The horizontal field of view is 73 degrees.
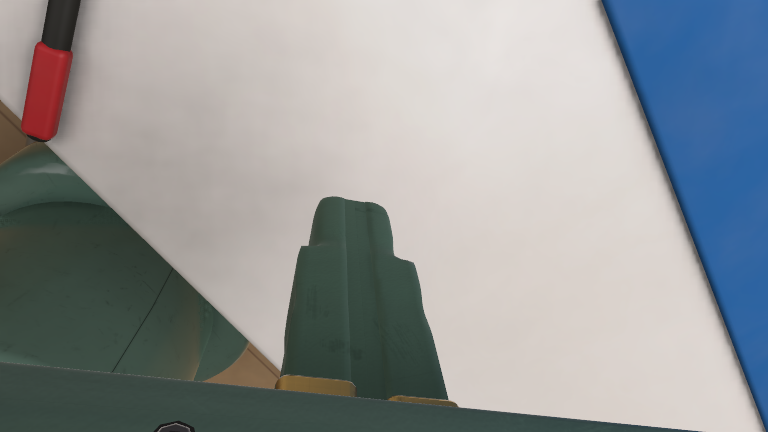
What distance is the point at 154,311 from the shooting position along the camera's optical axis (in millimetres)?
651

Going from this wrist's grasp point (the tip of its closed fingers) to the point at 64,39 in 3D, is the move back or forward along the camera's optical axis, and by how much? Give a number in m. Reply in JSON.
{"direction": "forward", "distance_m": 0.044}

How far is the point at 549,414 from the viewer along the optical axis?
0.328 meters

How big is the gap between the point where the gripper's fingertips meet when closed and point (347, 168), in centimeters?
9.0

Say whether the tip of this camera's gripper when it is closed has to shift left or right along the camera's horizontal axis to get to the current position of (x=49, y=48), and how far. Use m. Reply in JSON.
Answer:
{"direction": "left", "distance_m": 0.116}

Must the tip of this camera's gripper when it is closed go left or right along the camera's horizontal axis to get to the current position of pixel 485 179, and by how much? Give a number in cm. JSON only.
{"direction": "right", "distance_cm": 5.9}

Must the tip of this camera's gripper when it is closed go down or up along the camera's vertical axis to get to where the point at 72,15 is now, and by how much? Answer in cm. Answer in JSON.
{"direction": "up", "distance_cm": 7.9}

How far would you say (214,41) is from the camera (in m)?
0.208

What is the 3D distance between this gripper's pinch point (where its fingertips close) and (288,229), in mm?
105

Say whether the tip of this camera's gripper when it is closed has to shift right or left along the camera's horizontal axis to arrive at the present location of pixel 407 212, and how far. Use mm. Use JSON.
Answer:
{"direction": "right", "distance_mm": 22}

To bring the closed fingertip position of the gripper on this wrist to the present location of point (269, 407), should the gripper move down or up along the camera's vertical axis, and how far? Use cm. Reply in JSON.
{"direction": "down", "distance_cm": 1.9}

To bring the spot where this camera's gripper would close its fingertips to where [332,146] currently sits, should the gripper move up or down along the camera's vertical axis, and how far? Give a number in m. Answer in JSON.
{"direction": "up", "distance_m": 0.035}

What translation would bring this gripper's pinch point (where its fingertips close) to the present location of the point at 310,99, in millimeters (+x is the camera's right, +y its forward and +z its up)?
(-21, 70, 54)

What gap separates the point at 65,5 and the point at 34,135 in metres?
0.055

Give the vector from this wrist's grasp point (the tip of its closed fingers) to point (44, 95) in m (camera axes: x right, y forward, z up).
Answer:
(-0.123, 0.051, 0.051)

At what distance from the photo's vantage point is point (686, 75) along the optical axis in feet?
0.741

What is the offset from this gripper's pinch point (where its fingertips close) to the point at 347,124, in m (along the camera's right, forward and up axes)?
(-0.005, 0.077, 0.044)

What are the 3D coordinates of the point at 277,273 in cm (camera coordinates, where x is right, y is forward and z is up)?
(-5.4, 26.2, -2.9)
